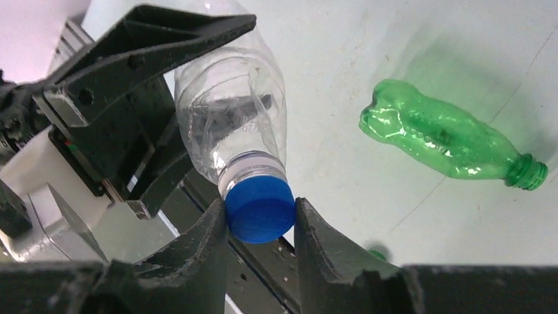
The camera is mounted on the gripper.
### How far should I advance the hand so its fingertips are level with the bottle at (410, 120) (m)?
Approx. 0.132 metres.

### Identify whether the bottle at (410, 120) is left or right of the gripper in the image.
The answer is right.

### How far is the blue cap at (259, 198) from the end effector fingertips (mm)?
Around 22 millimetres to the blue cap at (259, 198).

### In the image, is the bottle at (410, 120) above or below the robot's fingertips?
In the image, the bottle at (410, 120) is above the robot's fingertips.

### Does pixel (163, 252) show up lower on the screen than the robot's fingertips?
Yes.

